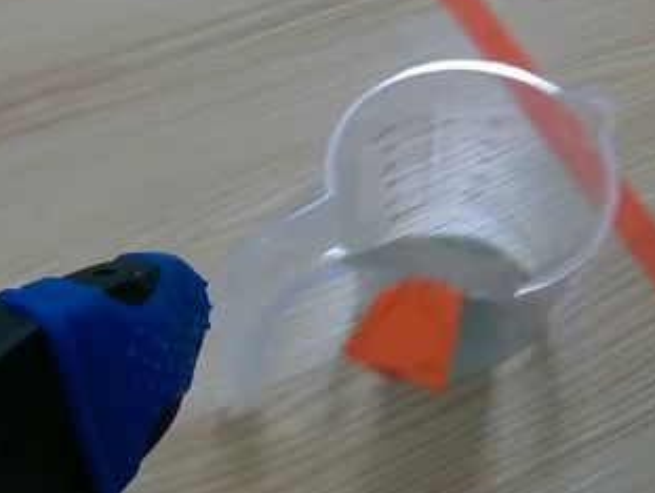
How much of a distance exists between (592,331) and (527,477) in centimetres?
6.7

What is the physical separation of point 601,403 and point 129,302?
0.249m

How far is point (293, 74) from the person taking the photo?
40.9cm

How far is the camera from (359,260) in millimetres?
270

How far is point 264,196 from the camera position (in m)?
0.370

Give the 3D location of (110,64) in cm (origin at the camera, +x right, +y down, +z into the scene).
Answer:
(-10.2, -8.7, 41.8)

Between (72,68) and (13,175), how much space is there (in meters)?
0.066

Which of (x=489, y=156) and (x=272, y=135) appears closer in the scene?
(x=489, y=156)

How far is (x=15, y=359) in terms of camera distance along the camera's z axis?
8.2 centimetres

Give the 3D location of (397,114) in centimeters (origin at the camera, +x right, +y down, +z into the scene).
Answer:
(2.5, -4.7, 29.6)

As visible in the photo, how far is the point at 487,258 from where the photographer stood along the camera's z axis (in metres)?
0.342

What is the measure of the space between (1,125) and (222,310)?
14.5 centimetres

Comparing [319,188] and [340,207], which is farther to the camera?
[319,188]

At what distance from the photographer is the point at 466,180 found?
1.076 ft

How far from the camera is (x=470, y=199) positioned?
1.108 feet

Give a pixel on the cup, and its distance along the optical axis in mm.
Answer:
(464,207), 343 mm

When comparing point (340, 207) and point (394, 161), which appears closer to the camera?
point (340, 207)

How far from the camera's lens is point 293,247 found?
0.265m
